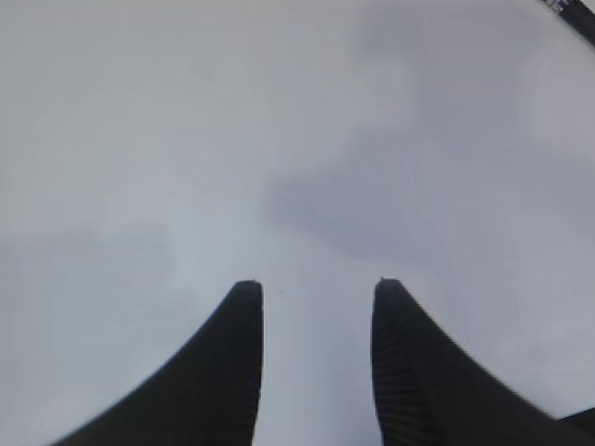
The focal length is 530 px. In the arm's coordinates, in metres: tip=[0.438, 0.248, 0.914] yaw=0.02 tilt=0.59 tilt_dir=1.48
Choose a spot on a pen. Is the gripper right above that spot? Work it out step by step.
Pen: pixel (562, 2)
Spot straight below the gripper: (293, 308)
Gap right in the image ≈ 0.142 m
Gap up in the image ≈ 0.163 m
Image right, in the arm's axes = (cos(yaw), sin(yaw)) = (cos(0.02), sin(0.02)) = (1.000, 0.020)
Image up, in the arm's axes = (-sin(yaw), cos(yaw)) = (-0.020, 1.000)
Move = gap right × image right + gap up × image up = 0.142 × (1.000, 0.020) + 0.163 × (-0.020, 1.000) = (0.139, 0.166) m
Goal = tip + move = (0.438, 0.248) + (0.139, 0.166) = (0.577, 0.414) m
Distance to move = √(0.139² + 0.166²) = 0.217 m
Lined up (within 0.02 m)? 0.217 ≥ 0.02, so no
